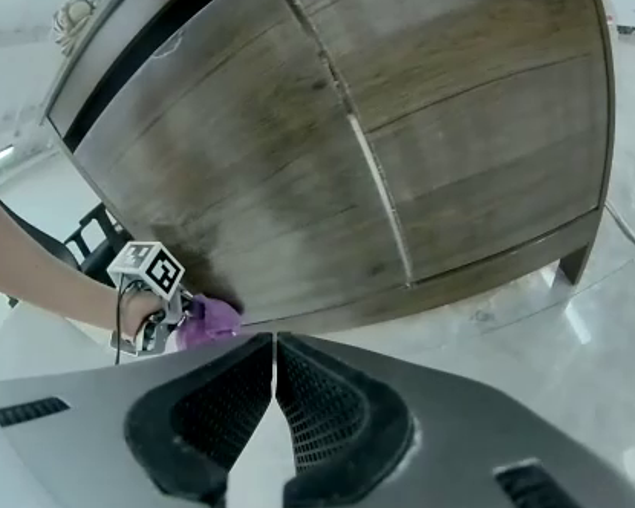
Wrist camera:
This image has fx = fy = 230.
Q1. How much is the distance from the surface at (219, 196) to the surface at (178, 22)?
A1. The vector from the surface at (219, 196) to the surface at (178, 22) has a length of 207mm.

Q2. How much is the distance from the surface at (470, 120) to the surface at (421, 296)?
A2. The vector from the surface at (470, 120) to the surface at (421, 296) has a length of 276mm.

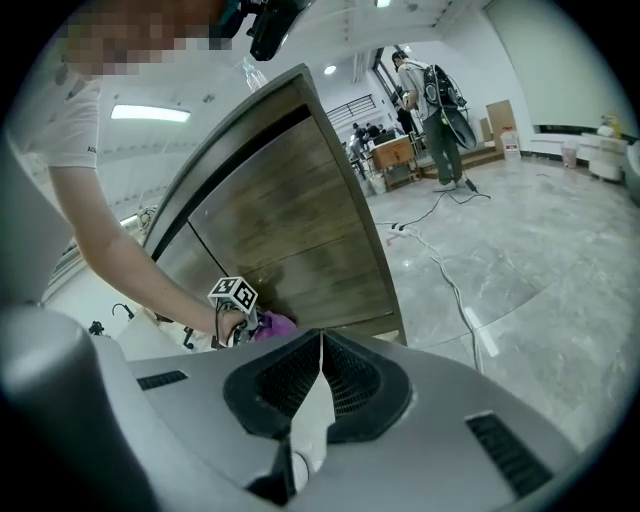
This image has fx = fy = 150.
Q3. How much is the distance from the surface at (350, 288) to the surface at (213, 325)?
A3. The vector from the surface at (350, 288) to the surface at (213, 325) has a length of 313mm.

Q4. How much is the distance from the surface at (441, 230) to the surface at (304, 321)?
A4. The vector from the surface at (441, 230) to the surface at (304, 321) has a length of 1025mm.

